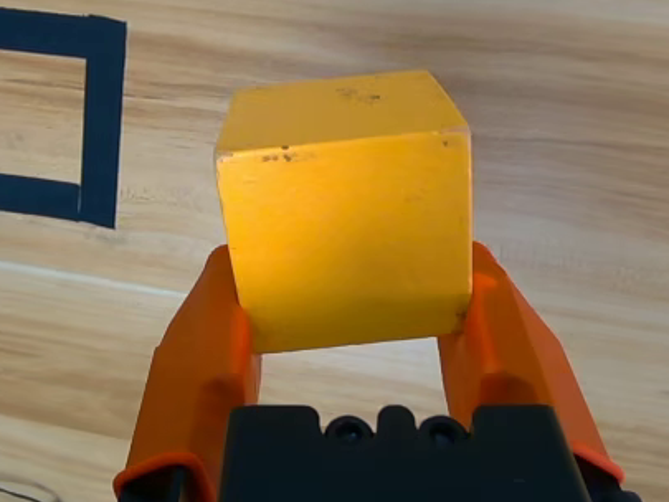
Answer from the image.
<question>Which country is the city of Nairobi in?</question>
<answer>Nairobi is in Kenya.</answer>
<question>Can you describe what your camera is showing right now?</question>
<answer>My orange gripper fingers are holding a worn yellow block above a light wood-grain surface, with part of a dark tape outline at the upper left.</answer>
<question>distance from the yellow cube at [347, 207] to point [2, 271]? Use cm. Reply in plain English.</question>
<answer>29.1cm</answer>
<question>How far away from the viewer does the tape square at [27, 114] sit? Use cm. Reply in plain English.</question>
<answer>Approximately 31.8cm.</answer>
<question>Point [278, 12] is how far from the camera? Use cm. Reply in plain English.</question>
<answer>Close to 29.1cm.</answer>
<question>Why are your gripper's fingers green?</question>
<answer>They aren't green; they're orange.</answer>
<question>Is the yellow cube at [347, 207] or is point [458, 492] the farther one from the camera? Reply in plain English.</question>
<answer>The yellow cube at [347, 207] is more distant.</answer>
